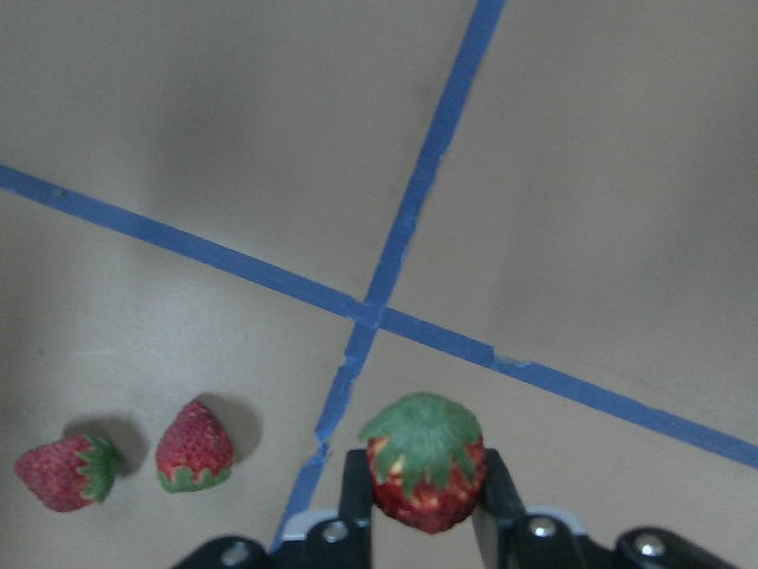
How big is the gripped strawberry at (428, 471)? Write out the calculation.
Physical span ~ 3.2 cm
Edges: (411, 395), (442, 530)
Span in pixels = sqrt((442 - 411)**2 + (530 - 395)**2) = 139 px
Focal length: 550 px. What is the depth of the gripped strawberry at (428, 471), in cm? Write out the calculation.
Distance = focal length * physical span / span in pixels = 550 * 3.2 / 139 = 12.7 cm
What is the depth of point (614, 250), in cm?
21.9
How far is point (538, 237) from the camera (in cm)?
22.0
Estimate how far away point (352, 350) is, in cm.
23.3
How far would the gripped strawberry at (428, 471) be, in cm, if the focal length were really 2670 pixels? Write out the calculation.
Distance = focal length * physical span / span in pixels = 2670 * 3.2 / 139 = 61.5 cm
